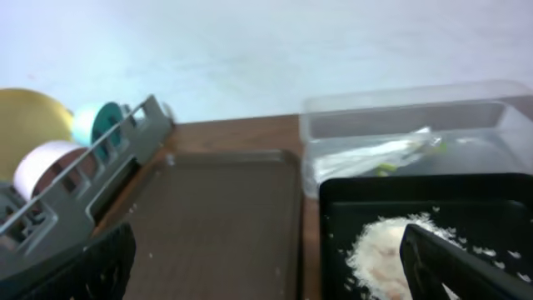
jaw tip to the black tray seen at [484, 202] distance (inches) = 15
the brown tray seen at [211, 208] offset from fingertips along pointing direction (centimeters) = 28
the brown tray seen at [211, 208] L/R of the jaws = left
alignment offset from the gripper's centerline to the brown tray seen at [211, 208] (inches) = left: 3, then down: 8
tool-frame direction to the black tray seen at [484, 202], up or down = down
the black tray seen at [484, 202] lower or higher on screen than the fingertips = higher
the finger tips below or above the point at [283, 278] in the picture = above
